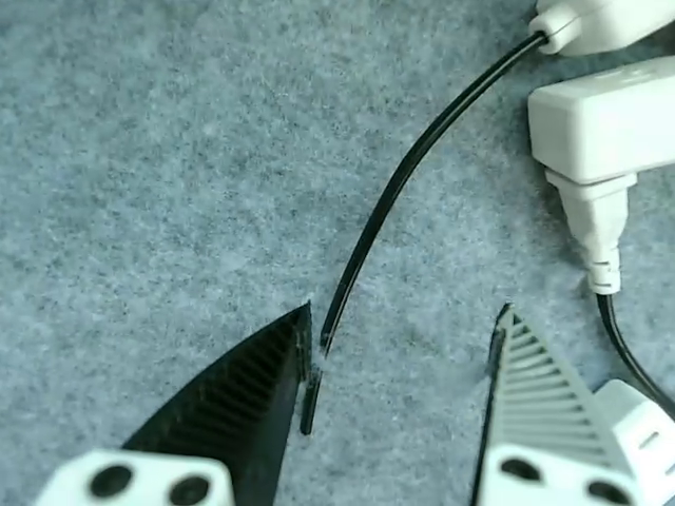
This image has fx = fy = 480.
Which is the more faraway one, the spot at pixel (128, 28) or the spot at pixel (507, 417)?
the spot at pixel (128, 28)
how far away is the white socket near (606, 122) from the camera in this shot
about 110 millimetres
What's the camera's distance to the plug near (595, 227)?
about 125 millimetres
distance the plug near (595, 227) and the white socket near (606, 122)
about 28 millimetres
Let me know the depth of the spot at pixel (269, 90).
about 130 millimetres
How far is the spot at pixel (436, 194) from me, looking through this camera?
about 138 millimetres
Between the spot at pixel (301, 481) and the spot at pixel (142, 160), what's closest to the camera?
the spot at pixel (142, 160)
